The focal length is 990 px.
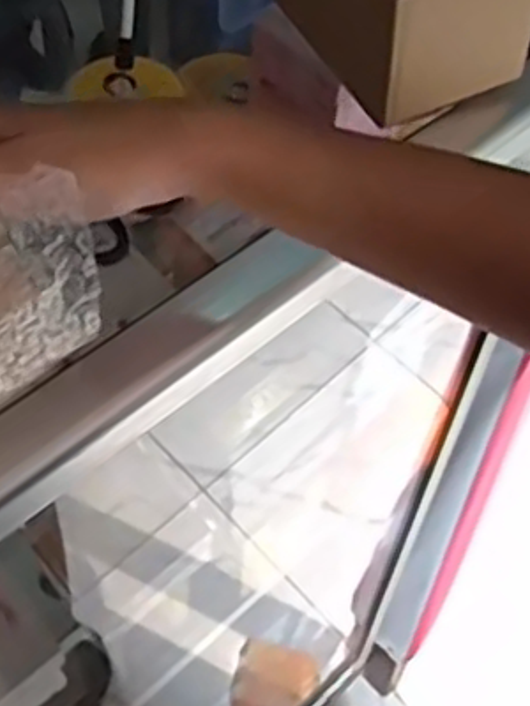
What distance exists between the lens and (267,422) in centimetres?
150.4

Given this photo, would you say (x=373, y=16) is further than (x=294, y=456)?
No

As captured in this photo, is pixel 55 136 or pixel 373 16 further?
pixel 373 16

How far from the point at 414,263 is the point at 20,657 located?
313 mm

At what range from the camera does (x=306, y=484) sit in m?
1.501

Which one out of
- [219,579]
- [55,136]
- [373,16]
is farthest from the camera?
[219,579]

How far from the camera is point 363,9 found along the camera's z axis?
0.428 meters

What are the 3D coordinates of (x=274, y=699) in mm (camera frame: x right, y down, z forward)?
(9, 398, 1246)

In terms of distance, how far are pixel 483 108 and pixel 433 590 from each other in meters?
0.709

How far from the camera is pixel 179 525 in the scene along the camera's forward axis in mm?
1447

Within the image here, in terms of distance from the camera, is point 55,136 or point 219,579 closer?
point 55,136

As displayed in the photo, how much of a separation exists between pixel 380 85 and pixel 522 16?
0.074 m

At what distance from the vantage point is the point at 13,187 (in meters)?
0.291

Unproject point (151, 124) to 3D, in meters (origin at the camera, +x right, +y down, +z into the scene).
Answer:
(-0.037, -0.074, 0.309)

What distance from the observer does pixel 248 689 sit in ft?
4.227

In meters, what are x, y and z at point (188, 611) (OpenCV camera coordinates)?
(-0.104, 0.337, 1.390)

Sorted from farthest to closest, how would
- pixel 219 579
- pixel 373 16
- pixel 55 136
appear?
pixel 219 579
pixel 373 16
pixel 55 136

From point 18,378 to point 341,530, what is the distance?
119.7 cm

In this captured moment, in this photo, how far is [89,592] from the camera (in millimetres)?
1376

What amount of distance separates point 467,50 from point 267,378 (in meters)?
1.080

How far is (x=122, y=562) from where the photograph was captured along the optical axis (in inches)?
55.36

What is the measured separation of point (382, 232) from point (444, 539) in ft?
2.428

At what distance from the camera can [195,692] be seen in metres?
1.346
